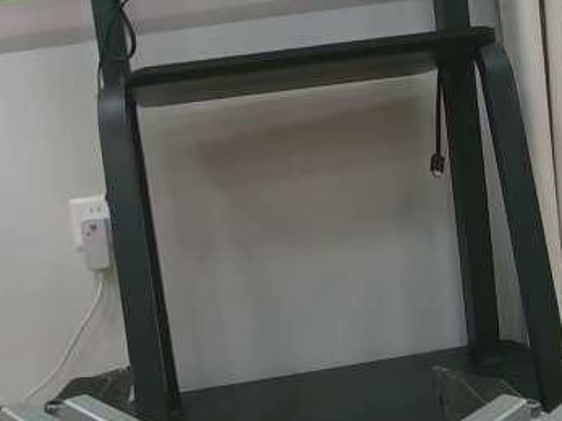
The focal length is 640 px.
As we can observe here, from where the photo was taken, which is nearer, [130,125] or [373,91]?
[130,125]

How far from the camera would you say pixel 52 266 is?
1.07 metres

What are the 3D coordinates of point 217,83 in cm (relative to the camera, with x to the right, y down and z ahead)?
(-8.4, -16.7, 83.8)

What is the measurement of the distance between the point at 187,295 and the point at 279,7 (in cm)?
51.4

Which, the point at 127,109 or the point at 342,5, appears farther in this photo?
the point at 342,5

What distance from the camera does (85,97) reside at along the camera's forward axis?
3.455ft

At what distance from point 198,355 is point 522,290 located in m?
0.55

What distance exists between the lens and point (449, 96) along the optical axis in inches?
39.60

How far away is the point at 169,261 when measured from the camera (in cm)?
108.6

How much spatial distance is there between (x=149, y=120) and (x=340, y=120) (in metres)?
0.32

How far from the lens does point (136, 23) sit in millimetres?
1050

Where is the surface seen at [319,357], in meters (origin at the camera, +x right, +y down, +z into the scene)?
(0.068, 0.261, 1.122)

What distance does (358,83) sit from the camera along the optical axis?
3.586 ft

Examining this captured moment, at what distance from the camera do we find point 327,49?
30.78 inches

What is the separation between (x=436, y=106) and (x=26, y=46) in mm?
674

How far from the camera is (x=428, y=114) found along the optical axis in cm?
111.1

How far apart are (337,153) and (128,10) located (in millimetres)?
422

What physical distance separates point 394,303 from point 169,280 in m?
0.40

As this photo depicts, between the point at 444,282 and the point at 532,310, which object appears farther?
the point at 444,282

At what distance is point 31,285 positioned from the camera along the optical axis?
1068mm

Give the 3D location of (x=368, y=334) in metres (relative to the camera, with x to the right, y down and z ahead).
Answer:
(0.155, 0.221, 1.129)
